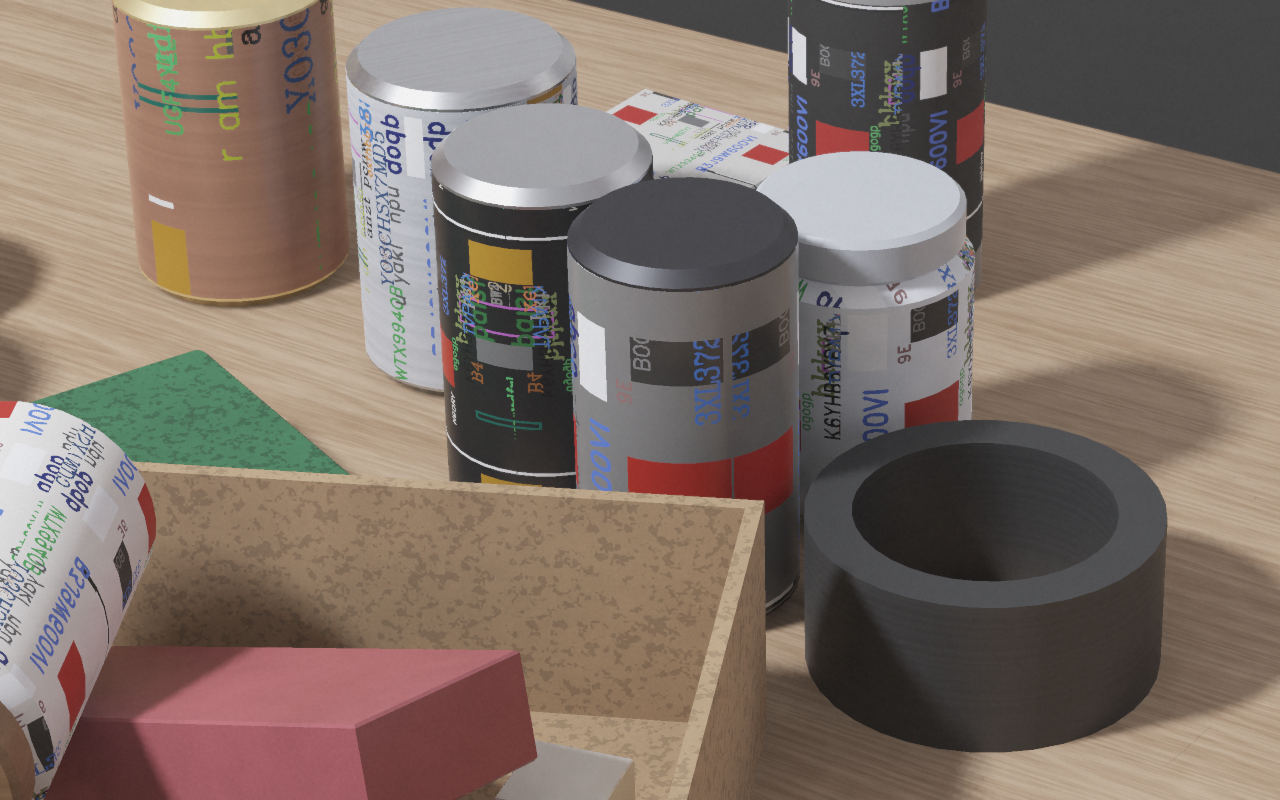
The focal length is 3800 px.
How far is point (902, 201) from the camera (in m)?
1.139
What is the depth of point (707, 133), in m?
1.351
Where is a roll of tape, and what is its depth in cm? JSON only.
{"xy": [984, 634], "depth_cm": 104.3}
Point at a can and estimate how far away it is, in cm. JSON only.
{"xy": [690, 352], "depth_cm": 106.6}
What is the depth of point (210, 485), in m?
1.060
